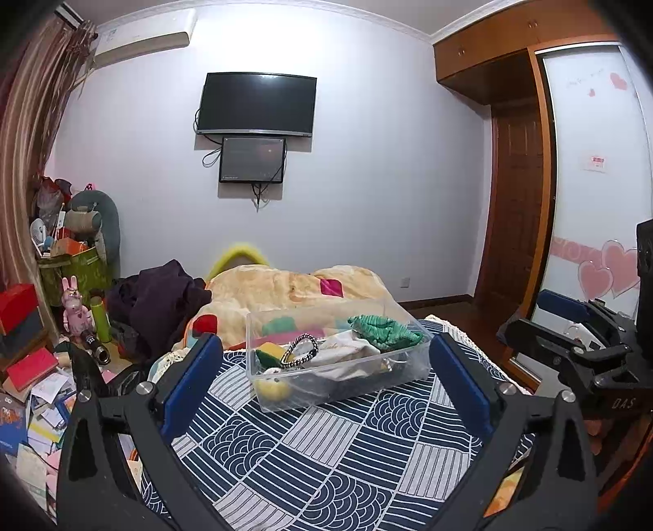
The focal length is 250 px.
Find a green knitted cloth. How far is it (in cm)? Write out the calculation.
Position in the image: (384, 329)
Endpoints: (347, 318), (411, 347)
Size in pixels = sqrt((411 - 347)^2 + (347 - 318)^2) = 70 px
Physical size ≈ 9.9 cm
Depth = focal length * physical size / size in pixels = 250 * 9.9 / 70 = 35.4 cm
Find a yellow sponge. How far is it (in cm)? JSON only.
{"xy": [267, 351], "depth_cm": 35.7}
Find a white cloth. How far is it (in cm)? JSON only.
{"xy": [347, 353], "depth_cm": 30.1}
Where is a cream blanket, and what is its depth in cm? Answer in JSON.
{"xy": [286, 286], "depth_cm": 86.8}
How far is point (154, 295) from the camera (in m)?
0.633
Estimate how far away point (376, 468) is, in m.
0.204
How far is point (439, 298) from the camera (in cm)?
222.6
